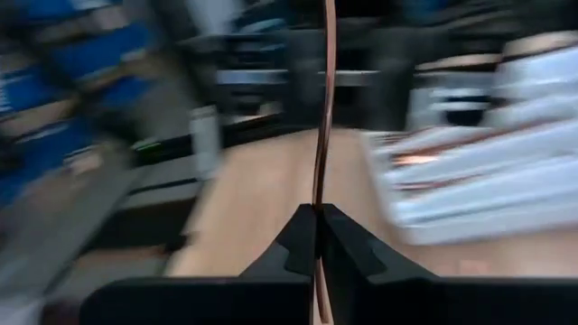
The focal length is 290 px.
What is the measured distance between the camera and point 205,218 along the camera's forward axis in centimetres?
49.4

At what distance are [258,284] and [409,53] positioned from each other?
15.6 cm

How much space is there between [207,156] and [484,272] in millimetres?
502

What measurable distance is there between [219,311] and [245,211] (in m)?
0.449

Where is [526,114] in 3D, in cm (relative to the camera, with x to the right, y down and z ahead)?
(31.9, -6.8, 39.1)

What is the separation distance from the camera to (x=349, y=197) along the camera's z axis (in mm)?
429

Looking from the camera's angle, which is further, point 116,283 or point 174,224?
point 174,224

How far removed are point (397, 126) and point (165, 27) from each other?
20.51 inches

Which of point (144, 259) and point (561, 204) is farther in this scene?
point (144, 259)

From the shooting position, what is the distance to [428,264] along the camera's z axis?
1.021ft

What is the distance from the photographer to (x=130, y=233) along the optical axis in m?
0.525

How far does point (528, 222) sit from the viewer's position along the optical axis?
0.944 ft

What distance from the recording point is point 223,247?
1.394 feet

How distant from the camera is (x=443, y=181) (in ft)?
1.253

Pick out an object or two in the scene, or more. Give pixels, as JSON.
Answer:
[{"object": "copper utensil", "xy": [322, 135]}]

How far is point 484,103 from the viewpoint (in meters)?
0.169

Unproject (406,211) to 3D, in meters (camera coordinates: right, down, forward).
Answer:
(0.139, 0.056, 0.346)

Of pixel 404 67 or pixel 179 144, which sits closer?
pixel 404 67
